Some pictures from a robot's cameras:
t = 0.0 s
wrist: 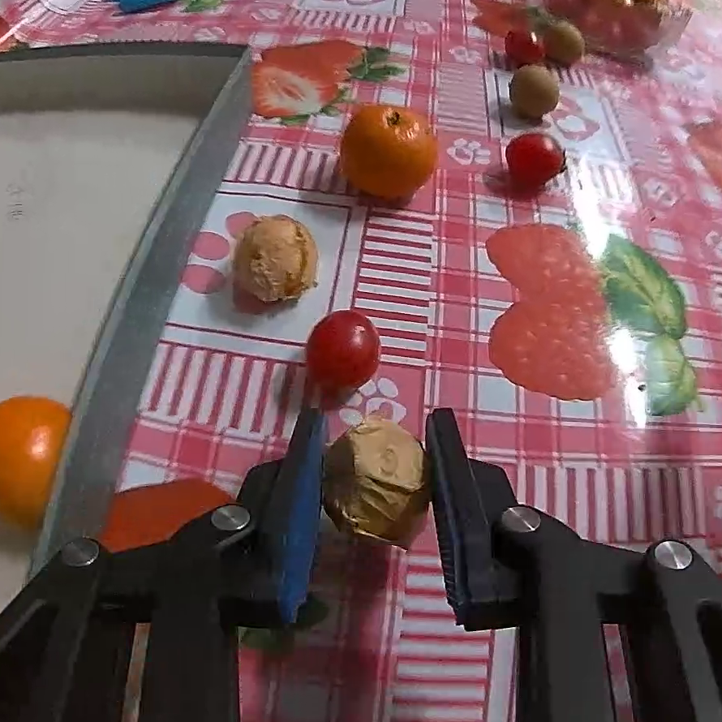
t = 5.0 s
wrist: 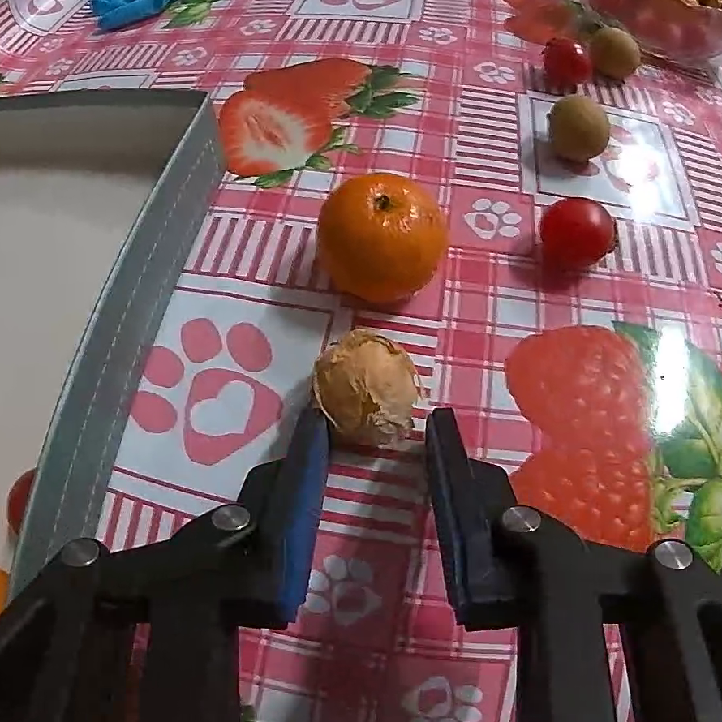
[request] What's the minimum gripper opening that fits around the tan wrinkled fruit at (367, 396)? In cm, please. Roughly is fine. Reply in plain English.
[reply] 3 cm, roughly.
